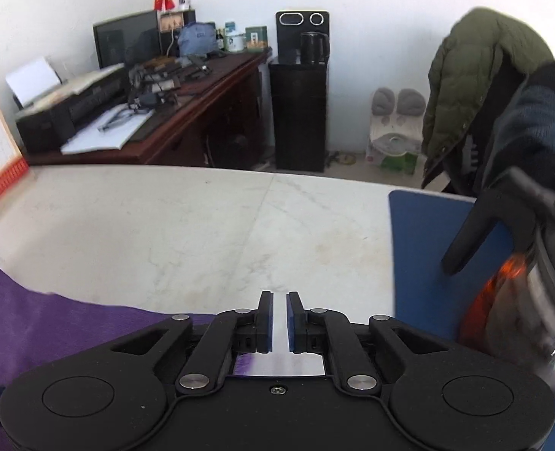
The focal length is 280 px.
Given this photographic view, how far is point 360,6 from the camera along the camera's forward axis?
3.924 feet

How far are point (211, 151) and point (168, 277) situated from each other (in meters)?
1.03

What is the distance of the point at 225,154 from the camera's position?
141.0 cm

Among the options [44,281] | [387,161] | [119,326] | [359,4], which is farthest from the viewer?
[387,161]

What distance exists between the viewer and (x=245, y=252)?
0.944 feet

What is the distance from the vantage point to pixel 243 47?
4.529 ft

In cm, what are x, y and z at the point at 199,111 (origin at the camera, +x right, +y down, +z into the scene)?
(-23.2, -34.2, 78.8)

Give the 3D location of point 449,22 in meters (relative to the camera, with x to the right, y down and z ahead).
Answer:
(0.969, -1.157, 1.085)

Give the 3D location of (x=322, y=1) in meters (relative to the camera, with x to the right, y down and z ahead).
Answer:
(0.249, -1.263, 1.231)

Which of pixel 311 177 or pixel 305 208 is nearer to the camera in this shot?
pixel 305 208

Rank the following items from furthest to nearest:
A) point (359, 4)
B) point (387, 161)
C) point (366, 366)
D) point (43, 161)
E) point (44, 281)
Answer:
1. point (387, 161)
2. point (359, 4)
3. point (43, 161)
4. point (44, 281)
5. point (366, 366)

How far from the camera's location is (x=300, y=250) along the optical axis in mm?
286

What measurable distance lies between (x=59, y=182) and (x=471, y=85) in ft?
3.59

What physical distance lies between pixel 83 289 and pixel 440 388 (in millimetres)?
328

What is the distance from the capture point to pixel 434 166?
86.1 cm

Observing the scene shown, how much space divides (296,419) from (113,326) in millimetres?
244

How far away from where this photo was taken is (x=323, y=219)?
0.32 m

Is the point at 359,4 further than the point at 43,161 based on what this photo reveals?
Yes

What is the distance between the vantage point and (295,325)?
0.09 meters

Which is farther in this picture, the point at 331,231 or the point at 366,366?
the point at 331,231

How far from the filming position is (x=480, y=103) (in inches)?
26.14

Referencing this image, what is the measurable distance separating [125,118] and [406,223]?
72.2 cm

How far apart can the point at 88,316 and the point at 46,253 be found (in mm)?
156
